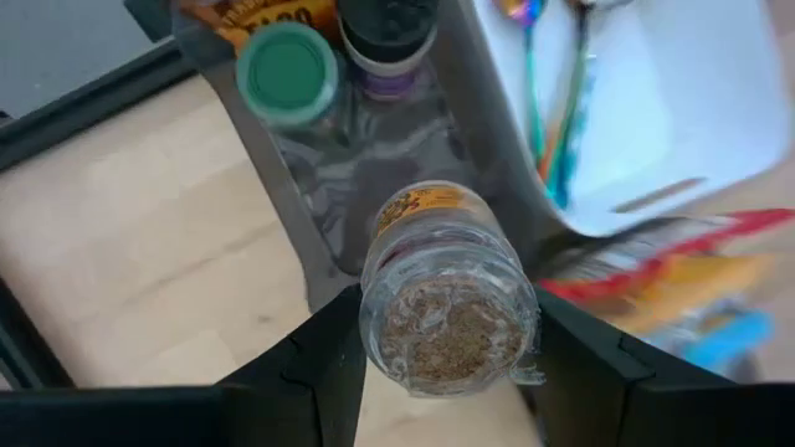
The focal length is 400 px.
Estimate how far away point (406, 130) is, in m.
0.29
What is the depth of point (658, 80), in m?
0.28
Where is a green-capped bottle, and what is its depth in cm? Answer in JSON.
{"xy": [286, 75], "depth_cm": 17.7}
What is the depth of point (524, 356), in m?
0.09
